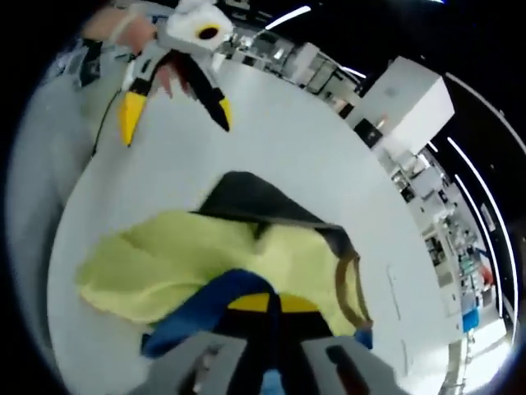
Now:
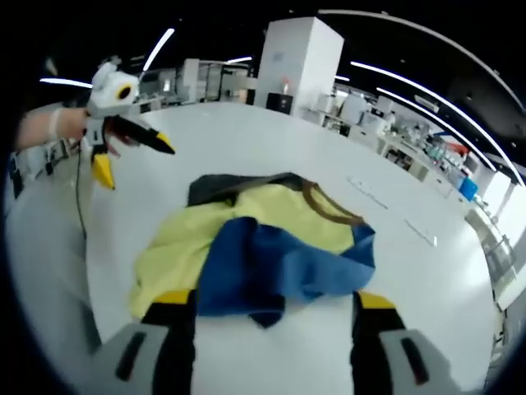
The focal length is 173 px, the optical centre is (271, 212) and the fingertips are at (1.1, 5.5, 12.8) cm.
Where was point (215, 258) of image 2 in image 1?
[188, 313]
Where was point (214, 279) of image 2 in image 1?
[171, 338]
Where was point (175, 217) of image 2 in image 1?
[176, 219]
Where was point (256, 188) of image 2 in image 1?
[295, 230]
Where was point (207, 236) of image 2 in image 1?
[198, 274]
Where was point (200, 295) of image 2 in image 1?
[146, 348]
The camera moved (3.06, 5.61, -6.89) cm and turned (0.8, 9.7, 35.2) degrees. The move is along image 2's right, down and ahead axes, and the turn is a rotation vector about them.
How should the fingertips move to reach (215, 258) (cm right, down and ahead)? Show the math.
In image 1: (188, 313)
Lens distortion: too large to triangulate
Depth by eye ≈ 15.5 cm
Right of the camera ≈ -5.3 cm
Down from the camera ≈ 4.4 cm
Offset = (right, down, depth) − fingertips = (-5.3, 4.4, 15.5) − (1.1, 5.5, 12.8) = (-6.4, -1.1, 2.7) cm
Would the fingertips close on that exact spot? no
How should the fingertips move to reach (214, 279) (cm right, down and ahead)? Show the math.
In image 1: (171, 338)
Lens distortion: too large to triangulate
Depth by eye ≈ 14.3 cm
Right of the camera ≈ -5.2 cm
Down from the camera ≈ 6.1 cm
Offset = (right, down, depth) − fingertips = (-5.2, 6.1, 14.3) − (1.1, 5.5, 12.8) = (-6.3, 0.6, 1.5) cm
Would the fingertips close on that exact spot? no
